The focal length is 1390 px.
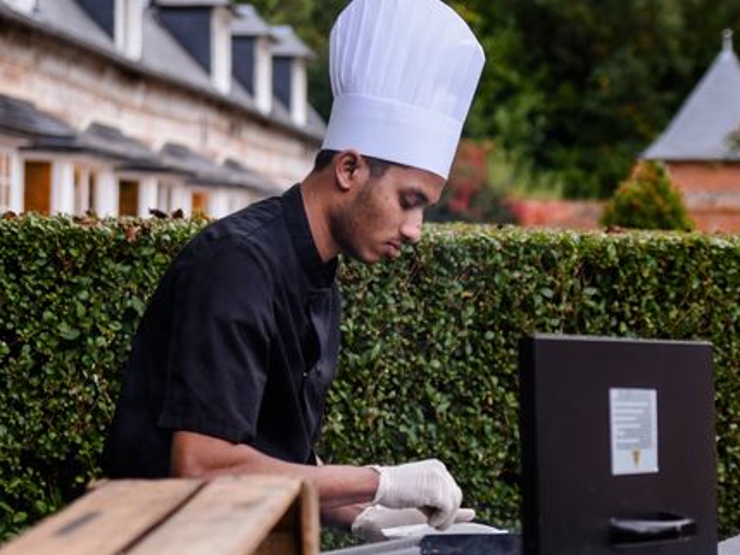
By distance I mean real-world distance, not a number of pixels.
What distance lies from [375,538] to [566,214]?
102 ft

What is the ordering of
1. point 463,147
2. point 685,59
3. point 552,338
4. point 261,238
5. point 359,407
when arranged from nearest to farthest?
point 552,338 → point 261,238 → point 359,407 → point 463,147 → point 685,59

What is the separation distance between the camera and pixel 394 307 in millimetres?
5615

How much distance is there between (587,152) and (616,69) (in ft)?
8.58

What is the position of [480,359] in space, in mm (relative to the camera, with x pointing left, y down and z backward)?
(-468, 347, -5889)

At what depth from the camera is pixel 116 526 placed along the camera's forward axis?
56.1 inches

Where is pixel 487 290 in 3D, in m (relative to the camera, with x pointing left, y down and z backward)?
(-0.50, 0.05, -5.89)

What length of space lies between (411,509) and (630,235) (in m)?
4.13

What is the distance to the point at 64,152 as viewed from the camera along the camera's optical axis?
17316 millimetres

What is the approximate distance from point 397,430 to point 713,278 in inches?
71.2

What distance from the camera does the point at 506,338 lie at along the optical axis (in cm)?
596

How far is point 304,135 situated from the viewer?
31.0 metres

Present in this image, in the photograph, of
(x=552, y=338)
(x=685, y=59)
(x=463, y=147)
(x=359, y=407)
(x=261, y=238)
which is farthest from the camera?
(x=685, y=59)

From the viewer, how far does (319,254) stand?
2.50 metres

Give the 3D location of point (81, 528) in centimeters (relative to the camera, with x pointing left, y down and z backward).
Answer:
(29, 25, -142)

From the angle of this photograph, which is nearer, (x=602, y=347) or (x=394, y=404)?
(x=602, y=347)

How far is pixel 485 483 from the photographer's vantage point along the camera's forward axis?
5930 millimetres

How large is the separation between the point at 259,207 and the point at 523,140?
129ft

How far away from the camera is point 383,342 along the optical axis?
18.4 ft

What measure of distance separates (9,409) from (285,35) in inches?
1029

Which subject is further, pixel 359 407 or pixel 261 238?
pixel 359 407

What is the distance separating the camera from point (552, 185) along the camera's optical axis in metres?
41.0

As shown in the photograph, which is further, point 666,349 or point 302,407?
point 302,407
